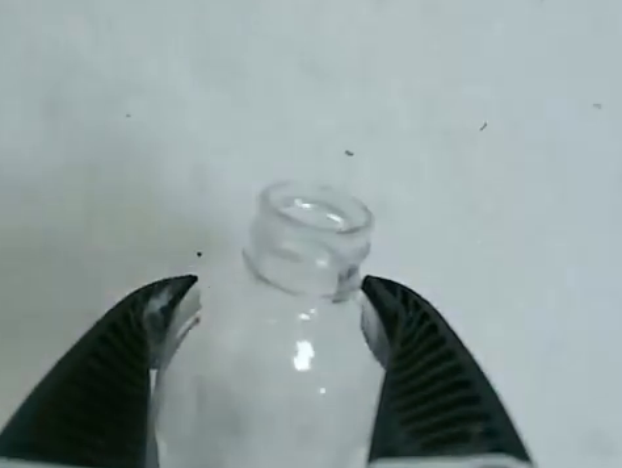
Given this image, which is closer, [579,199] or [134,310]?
[134,310]

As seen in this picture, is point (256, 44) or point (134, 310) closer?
point (134, 310)

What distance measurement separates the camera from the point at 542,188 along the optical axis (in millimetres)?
187

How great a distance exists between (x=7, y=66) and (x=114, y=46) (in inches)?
1.12

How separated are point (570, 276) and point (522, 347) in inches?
1.06

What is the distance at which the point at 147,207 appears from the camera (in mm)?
161

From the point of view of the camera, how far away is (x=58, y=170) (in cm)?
15.6

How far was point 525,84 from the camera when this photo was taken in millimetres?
186

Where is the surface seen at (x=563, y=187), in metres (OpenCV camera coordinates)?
(0.078, -0.015, 0.188)

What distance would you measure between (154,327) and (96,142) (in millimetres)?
67

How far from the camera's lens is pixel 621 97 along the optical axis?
19.3 centimetres

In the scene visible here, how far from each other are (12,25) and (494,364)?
0.167 meters

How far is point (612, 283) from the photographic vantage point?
0.191 m

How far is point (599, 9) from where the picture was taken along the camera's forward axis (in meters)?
0.192

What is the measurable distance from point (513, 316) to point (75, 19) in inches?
6.01

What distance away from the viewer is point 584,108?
0.625 feet

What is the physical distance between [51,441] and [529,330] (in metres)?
0.145

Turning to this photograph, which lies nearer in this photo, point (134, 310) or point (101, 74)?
point (134, 310)

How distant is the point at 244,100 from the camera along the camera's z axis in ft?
0.548

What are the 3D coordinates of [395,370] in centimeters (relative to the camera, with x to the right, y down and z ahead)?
(1.5, 2.3, 10.4)

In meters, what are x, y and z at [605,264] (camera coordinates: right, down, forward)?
(0.092, 0.010, 0.191)
